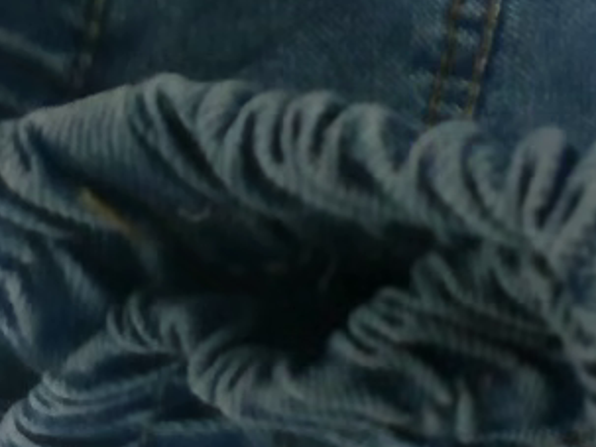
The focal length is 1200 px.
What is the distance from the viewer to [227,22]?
16.4 cm

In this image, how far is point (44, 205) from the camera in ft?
0.44

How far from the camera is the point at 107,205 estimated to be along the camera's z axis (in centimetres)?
13.5

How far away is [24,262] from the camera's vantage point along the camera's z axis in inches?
5.42

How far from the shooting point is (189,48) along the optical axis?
164 millimetres

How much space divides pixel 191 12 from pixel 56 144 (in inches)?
1.52

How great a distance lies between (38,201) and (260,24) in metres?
0.05

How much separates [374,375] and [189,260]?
1.02 inches

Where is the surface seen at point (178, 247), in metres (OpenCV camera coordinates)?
(-0.014, 0.003, 0.137)

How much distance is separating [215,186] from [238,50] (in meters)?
0.04

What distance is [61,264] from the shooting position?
137 mm

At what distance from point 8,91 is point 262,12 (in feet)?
0.12

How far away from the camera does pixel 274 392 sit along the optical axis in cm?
12.8

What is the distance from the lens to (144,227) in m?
0.14

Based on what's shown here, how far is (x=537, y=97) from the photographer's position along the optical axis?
16.6 centimetres

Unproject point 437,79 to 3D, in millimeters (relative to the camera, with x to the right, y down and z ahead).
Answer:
(19, -19, 164)

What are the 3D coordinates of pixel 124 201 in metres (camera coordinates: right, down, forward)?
(-0.019, -0.002, 0.135)
